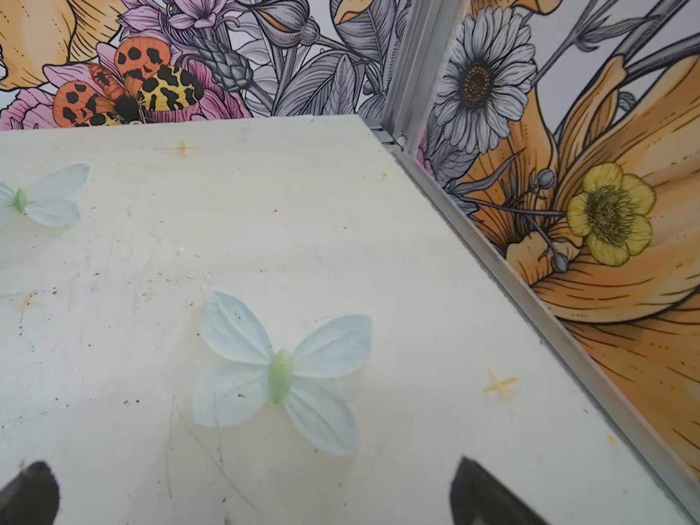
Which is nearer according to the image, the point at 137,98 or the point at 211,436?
the point at 211,436

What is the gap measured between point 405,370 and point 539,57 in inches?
10.54

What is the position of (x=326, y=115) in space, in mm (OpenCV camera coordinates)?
(-30, -154, 450)

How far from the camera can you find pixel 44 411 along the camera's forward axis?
0.170 metres

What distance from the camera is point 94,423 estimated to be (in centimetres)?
17.4

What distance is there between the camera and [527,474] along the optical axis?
22.2 cm

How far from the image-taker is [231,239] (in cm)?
28.4

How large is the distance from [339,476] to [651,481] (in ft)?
0.506

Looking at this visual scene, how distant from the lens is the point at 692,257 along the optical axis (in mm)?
293

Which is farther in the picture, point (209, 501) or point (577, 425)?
point (577, 425)

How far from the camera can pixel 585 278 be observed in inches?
13.90

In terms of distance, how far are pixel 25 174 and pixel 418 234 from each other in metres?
0.330

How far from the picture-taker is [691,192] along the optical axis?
0.948 ft

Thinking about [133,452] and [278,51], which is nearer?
[133,452]

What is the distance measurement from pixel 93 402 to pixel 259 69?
1.145 feet

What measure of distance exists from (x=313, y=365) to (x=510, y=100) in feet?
0.955

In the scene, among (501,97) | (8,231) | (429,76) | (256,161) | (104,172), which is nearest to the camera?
(8,231)

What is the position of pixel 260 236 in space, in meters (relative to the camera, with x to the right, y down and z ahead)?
(-0.069, -0.018, 0.293)

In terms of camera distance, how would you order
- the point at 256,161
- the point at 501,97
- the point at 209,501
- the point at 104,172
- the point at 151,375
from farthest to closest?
1. the point at 501,97
2. the point at 256,161
3. the point at 104,172
4. the point at 151,375
5. the point at 209,501

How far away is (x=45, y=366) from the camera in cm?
18.4

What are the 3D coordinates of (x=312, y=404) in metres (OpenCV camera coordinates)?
(-0.022, 0.070, 0.214)

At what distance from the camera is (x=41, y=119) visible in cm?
34.2

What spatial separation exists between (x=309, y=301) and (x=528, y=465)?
13.6cm
